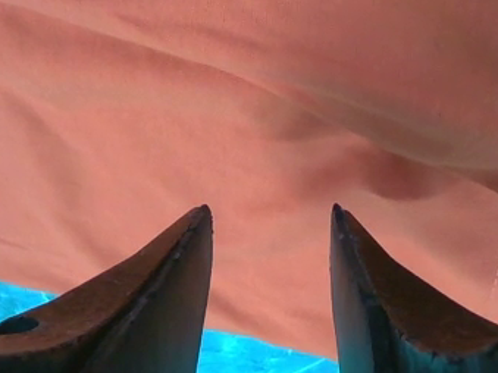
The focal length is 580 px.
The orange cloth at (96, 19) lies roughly 7 cm from the fingertips.
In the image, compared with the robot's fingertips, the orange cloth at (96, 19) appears higher.
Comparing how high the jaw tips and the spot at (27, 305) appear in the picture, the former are higher.
